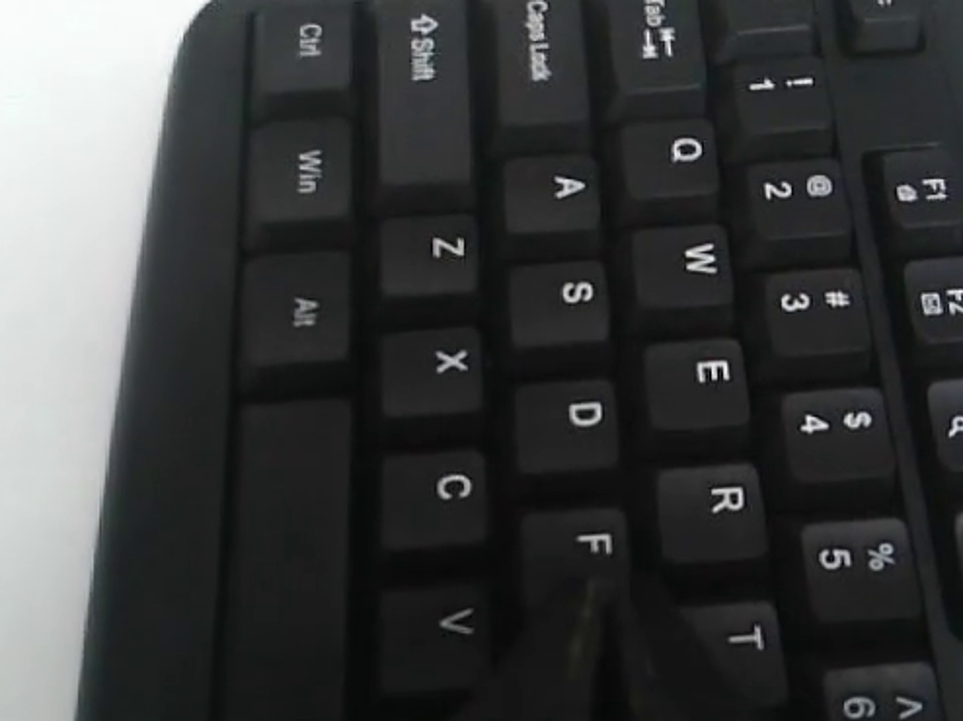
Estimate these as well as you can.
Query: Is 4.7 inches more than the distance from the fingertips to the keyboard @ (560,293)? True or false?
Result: True
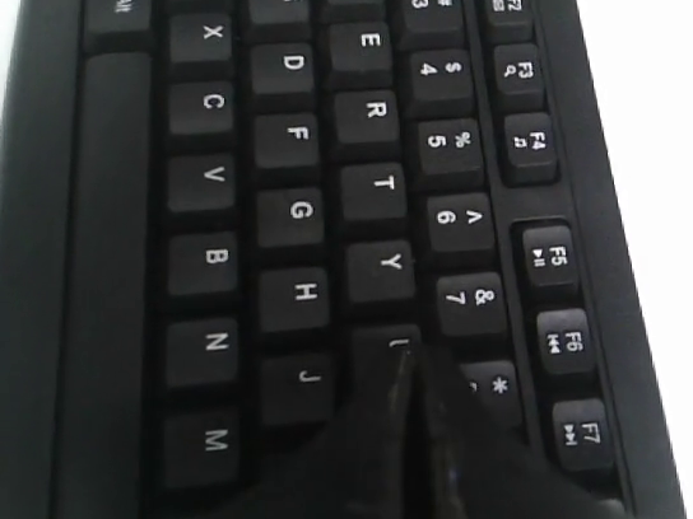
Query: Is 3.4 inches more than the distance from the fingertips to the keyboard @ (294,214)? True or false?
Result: True
